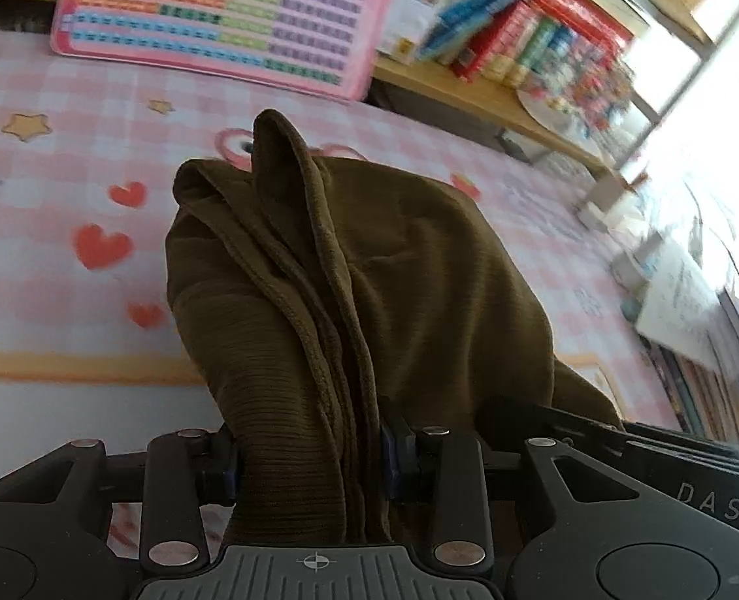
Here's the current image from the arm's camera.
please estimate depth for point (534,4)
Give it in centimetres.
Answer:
About 55 cm
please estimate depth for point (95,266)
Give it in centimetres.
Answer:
About 23 cm
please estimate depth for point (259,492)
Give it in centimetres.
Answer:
About 11 cm
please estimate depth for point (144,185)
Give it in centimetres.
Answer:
About 28 cm
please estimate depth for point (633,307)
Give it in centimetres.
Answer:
About 52 cm
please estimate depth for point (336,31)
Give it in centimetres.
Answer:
About 43 cm
